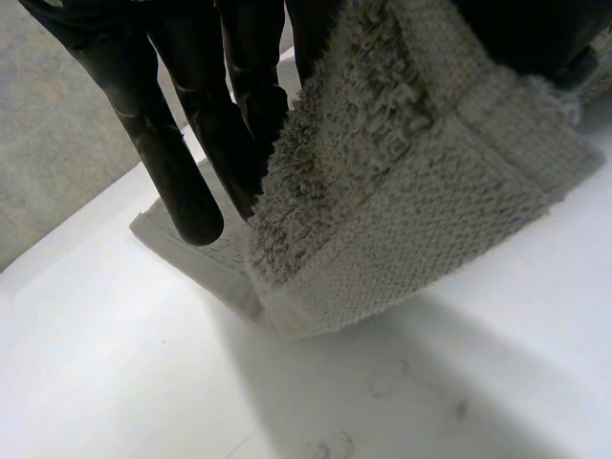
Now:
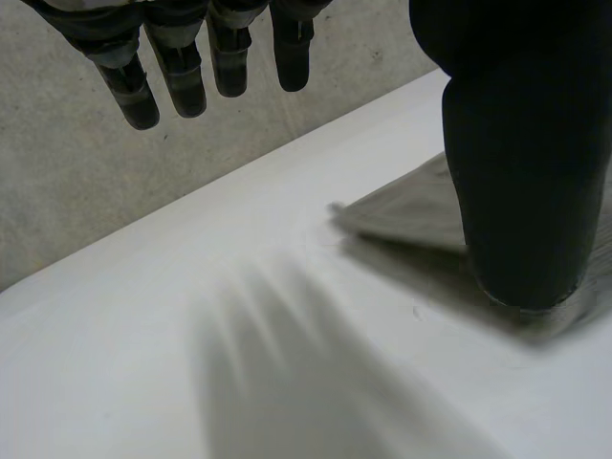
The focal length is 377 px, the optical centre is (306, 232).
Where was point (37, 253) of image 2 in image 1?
[29, 226]
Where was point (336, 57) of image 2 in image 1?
out of view
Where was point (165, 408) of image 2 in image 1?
[224, 321]
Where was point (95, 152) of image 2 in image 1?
[62, 106]
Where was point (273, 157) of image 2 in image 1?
hidden
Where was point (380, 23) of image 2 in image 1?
out of view
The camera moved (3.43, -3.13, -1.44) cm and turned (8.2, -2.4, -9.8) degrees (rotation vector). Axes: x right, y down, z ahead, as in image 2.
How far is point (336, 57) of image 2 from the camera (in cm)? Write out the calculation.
Match in image 1: out of view, so can't triangulate
Estimated depth ≈ 68.8 cm
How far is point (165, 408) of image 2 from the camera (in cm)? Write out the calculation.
Match in image 1: (224, 321)
Lens distortion: small
Corrected for the turn = (224, 321) rotated by (-8.2, 2.4, 9.8) degrees = (218, 364)
Shift in x = 218 - 165 = 53 px
Pixels from centre = 218 - 306 = -88 px
Depth = (focal length × move right - pixels from centre × move ahead) / shift = (377 × 3.43 - (-88) × (-1.44)) / 53 = (1293.11 - 126.72) / 53 = 1166.39 / 53 = 22.0 cm
